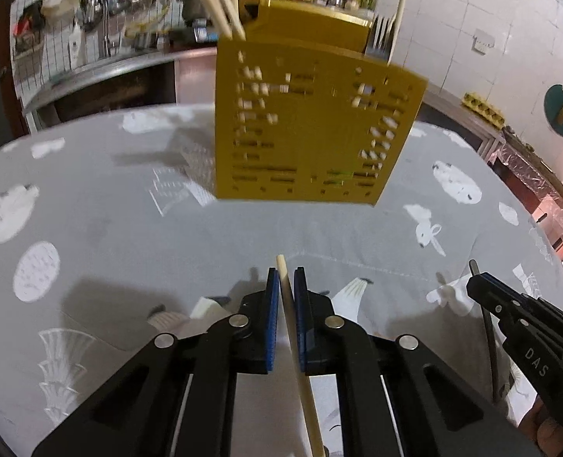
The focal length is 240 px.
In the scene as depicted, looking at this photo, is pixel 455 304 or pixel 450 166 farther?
pixel 450 166

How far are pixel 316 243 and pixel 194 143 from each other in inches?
6.67

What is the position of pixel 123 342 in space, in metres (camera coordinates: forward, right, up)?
(0.109, -0.094, -0.070)

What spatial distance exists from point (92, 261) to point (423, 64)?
191.5 centimetres

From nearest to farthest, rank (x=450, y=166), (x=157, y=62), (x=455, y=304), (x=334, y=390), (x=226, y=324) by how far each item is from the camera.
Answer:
(x=226, y=324) → (x=334, y=390) → (x=455, y=304) → (x=450, y=166) → (x=157, y=62)

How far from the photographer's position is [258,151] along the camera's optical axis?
166 mm

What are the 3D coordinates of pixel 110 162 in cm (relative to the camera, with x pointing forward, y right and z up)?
(20.2, -18.3, 6.7)

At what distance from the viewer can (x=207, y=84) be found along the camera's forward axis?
87.1 cm

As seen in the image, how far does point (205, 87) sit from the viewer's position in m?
0.877

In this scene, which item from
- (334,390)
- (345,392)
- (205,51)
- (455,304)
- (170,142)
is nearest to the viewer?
(345,392)

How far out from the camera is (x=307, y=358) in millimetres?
65

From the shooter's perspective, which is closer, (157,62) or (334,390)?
(334,390)

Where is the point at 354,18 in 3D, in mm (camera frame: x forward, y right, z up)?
(146, 65, 188)

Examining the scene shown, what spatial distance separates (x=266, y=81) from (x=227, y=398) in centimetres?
15.4

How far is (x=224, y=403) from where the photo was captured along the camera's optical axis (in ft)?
0.143

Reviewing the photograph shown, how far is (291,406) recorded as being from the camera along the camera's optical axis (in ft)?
0.338

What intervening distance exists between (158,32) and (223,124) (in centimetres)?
131.3

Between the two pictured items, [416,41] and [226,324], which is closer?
[226,324]

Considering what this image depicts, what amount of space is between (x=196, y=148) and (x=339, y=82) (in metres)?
0.164

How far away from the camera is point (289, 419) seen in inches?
3.85

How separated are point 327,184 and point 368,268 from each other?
0.077m

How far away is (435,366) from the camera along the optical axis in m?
0.050

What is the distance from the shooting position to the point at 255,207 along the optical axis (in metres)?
0.195
